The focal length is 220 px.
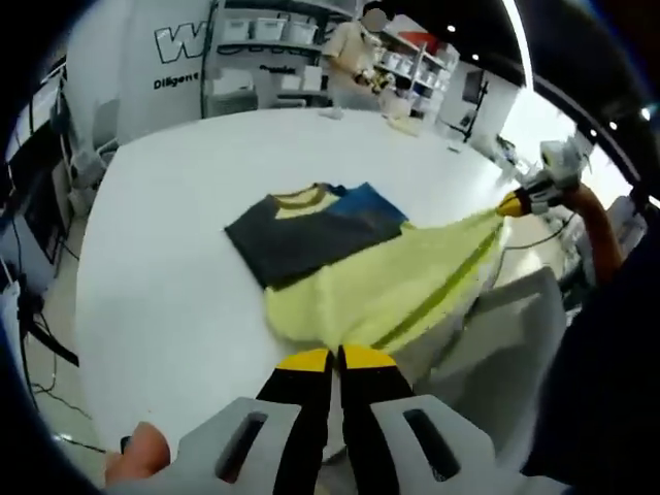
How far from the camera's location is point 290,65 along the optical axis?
6.755 feet

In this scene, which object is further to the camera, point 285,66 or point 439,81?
point 439,81

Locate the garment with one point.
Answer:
[361, 278]

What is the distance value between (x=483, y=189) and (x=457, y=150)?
1.752 ft

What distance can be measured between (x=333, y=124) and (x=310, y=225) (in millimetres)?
753

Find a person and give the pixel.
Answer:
(356,51)

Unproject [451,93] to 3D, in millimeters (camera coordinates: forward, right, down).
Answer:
(3753, 2801, -3692)

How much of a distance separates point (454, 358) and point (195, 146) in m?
0.87

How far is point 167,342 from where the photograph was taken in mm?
207

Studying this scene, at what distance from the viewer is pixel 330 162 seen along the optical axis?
616mm

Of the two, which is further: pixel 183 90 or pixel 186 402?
pixel 183 90

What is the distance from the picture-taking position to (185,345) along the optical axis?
0.21 m

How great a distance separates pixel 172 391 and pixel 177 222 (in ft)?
1.01

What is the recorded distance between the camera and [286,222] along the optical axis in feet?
1.29

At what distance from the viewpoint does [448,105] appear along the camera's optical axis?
3961mm

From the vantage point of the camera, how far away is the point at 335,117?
99.0cm

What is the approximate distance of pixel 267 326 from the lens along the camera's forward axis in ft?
0.87

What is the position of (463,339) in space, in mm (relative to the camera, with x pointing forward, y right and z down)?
(297, 216, 156)

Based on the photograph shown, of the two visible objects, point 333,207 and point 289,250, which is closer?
point 289,250
